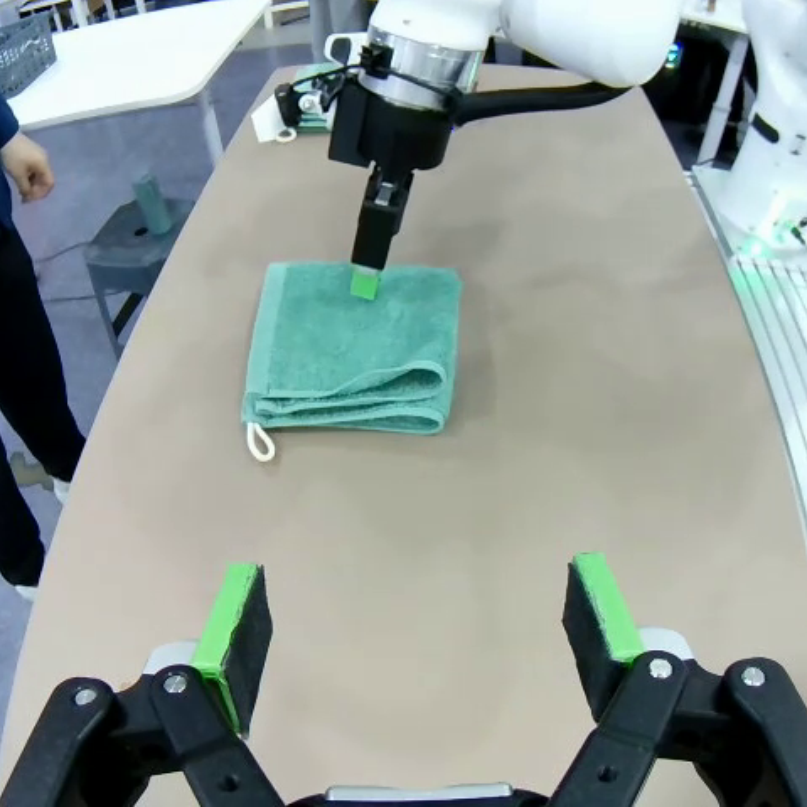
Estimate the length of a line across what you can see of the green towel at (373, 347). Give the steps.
True size ~ 18.0 cm
Opposite edges: (252, 342), (456, 352)
Size in the image = sqrt((456 - 252)**2 + (352 - 342)**2) = 204 px
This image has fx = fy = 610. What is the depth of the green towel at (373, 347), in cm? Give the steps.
Distance = focal length * true size / size in the image = 610 * 18.0 / 204 = 53.8 cm
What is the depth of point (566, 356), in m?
0.520
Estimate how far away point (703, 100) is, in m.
1.993
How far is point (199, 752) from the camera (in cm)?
7.8
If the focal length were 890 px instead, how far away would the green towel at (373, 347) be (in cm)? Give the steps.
Distance = focal length * true size / size in the image = 890 * 18.0 / 204 = 78.5 cm
